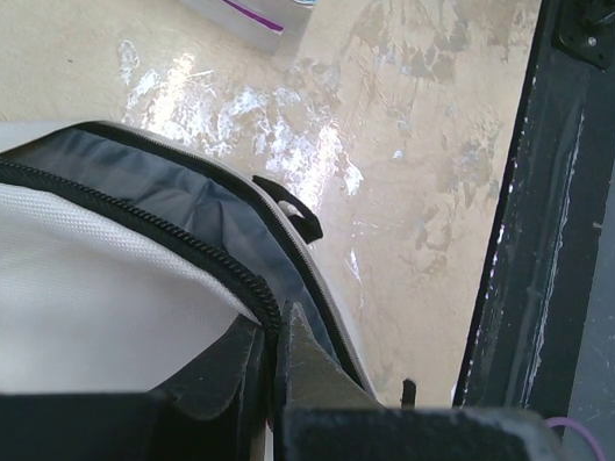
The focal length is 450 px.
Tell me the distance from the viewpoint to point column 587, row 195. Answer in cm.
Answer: 43.9
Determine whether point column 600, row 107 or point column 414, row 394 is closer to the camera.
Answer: point column 414, row 394
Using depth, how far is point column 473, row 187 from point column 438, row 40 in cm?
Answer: 13.8
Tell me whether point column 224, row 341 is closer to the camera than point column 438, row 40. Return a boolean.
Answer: True
